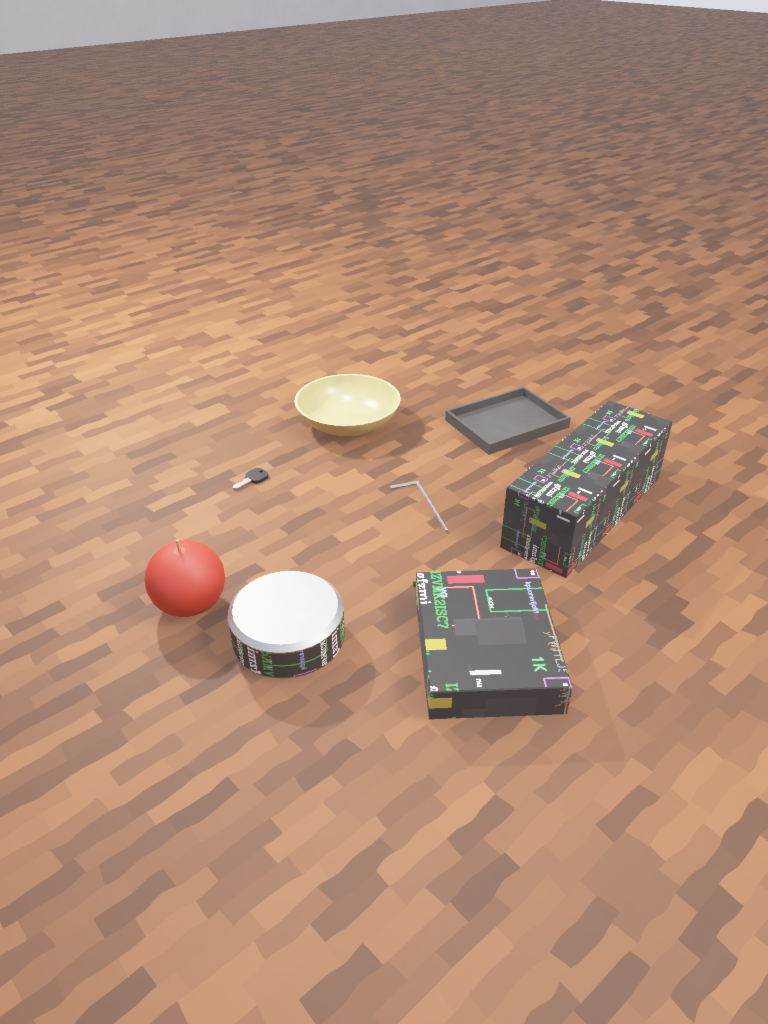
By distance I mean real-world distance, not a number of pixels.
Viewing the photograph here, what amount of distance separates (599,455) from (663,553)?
0.100 m

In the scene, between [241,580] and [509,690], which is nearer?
[509,690]

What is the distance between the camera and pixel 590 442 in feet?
2.301

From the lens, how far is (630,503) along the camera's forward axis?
2.374ft

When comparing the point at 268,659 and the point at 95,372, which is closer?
the point at 268,659

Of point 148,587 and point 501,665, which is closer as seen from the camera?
point 501,665

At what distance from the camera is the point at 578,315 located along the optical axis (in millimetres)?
1082

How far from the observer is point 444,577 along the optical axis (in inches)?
24.18

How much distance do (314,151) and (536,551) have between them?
1.487 metres

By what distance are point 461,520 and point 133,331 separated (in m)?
0.575

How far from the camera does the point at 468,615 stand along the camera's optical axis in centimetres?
58.1

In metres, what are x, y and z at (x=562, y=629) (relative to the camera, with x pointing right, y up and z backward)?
(0.137, -0.090, -0.609)

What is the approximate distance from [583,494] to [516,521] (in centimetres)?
5.9

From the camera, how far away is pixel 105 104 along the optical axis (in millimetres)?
2299

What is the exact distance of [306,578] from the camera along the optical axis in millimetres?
605

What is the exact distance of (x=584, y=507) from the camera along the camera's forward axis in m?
0.625

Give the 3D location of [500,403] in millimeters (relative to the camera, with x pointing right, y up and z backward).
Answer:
(130, 121, -884)
